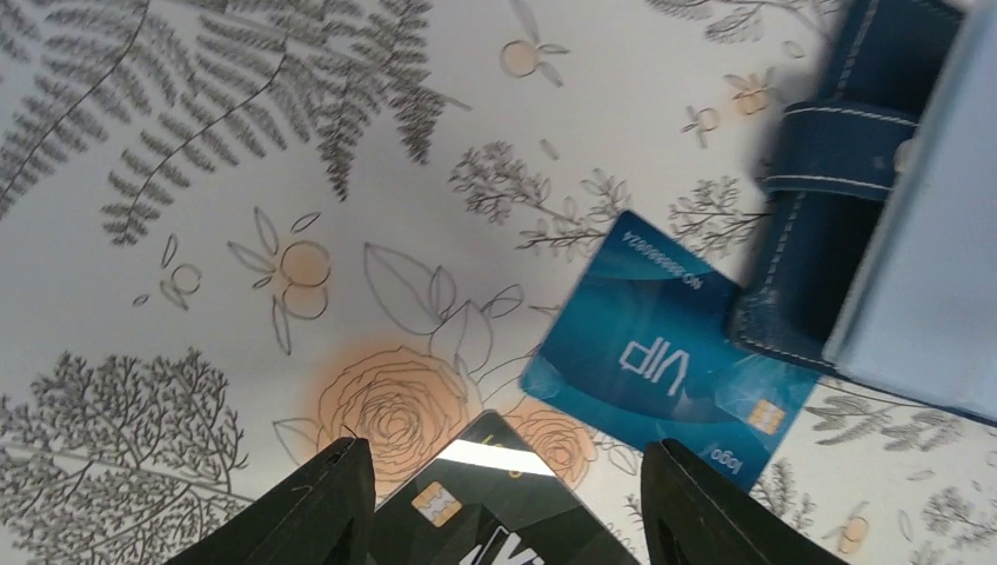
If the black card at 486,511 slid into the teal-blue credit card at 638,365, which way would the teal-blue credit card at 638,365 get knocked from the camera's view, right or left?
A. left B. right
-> B. right
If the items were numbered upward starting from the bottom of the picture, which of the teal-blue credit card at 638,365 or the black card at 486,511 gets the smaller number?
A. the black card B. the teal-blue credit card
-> A. the black card
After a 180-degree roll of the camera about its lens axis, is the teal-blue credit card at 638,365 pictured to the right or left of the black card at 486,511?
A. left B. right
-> A. left
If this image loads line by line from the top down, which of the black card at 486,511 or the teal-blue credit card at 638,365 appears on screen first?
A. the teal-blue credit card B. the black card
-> A. the teal-blue credit card
